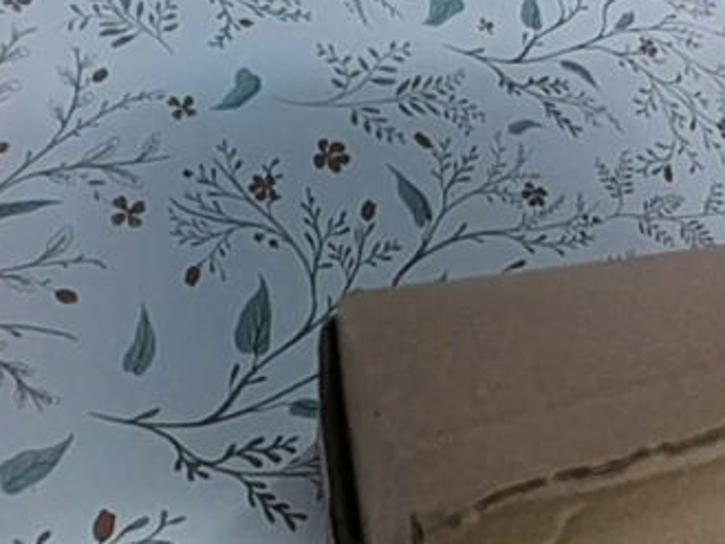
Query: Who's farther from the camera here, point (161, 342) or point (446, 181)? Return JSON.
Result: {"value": "point (446, 181)"}
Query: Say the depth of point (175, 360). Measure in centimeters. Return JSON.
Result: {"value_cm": 27.3}
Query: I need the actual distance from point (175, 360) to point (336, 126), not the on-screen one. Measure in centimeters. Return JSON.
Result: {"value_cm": 12.9}
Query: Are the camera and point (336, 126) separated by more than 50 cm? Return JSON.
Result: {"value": false}
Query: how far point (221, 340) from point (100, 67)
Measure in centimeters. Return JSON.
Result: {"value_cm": 12.9}
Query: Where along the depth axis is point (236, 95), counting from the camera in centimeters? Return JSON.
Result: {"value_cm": 32.1}
